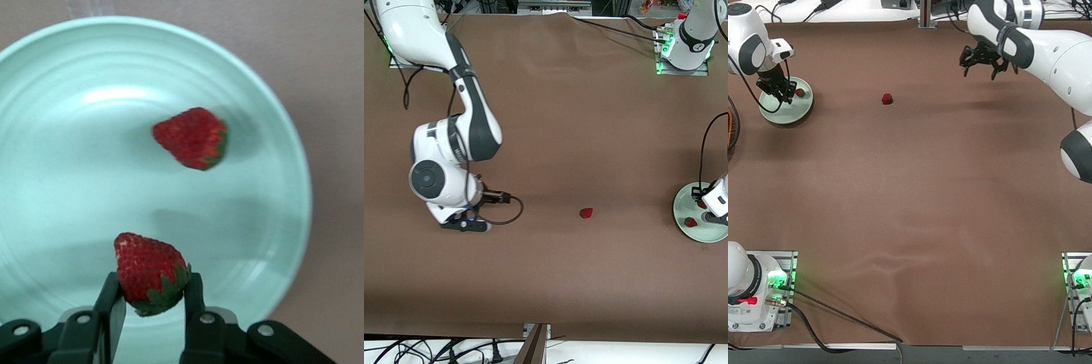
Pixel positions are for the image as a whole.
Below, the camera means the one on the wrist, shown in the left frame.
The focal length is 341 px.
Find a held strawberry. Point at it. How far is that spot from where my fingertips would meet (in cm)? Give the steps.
Where the fingertips would meet: pixel (153, 292), depth ≈ 16.4 cm
Held strawberry: pixel (148, 272), depth ≈ 14.0 cm
Ahead = object depth − fingertip depth = 14.0 − 16.4 = -2.4 cm
Right of the fingertips ≈ 0.0 cm
Down from the fingertips ≈ -1.8 cm
Total distance = √(ahead² + right² + down²) = √((-2.4)² + 0.0² + (-1.8)²) = 3.0 cm
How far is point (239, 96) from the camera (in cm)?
17.4
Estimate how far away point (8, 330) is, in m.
0.107
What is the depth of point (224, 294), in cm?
20.2
